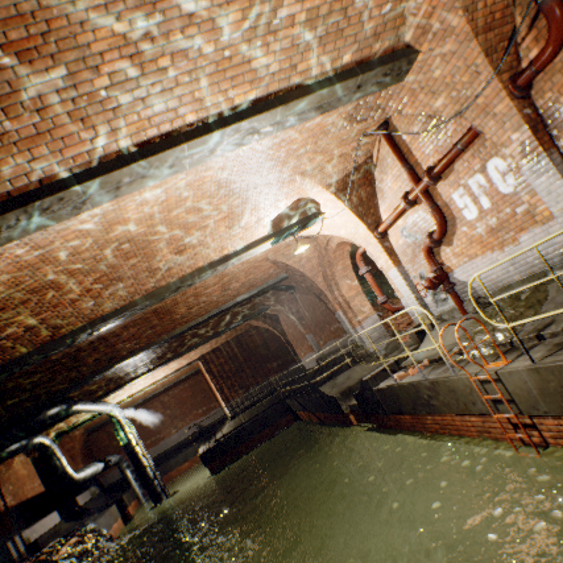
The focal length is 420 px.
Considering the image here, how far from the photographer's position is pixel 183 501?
2819 centimetres

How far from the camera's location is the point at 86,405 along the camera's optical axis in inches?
661

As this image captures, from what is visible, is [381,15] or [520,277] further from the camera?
[520,277]

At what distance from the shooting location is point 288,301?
19.8 m

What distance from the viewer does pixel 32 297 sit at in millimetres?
7401

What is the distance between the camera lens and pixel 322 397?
1444cm

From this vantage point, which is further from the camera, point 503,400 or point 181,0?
point 503,400

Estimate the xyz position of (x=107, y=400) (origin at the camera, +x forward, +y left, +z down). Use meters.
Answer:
(21.46, 8.80, 6.12)

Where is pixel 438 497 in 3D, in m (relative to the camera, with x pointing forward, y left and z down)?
(9.59, -3.77, 5.21)

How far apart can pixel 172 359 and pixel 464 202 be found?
47.5 ft

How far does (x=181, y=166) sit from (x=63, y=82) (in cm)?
163

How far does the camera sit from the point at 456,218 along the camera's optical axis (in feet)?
27.2

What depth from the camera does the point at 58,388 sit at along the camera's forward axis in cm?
1293

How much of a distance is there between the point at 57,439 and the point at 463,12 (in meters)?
24.4

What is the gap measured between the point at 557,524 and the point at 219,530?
23.3 meters

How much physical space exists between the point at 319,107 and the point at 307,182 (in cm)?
341

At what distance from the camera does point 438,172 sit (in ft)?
26.2

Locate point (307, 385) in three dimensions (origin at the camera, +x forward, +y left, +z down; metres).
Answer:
(20.42, -1.34, 5.20)

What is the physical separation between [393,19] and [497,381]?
4914mm

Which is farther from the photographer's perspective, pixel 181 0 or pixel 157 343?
pixel 157 343

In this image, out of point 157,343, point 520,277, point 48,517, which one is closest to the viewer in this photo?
point 520,277

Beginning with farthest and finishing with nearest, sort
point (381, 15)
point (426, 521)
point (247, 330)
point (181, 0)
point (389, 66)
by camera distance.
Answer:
point (247, 330), point (426, 521), point (389, 66), point (381, 15), point (181, 0)

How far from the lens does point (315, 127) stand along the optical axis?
23.4 feet
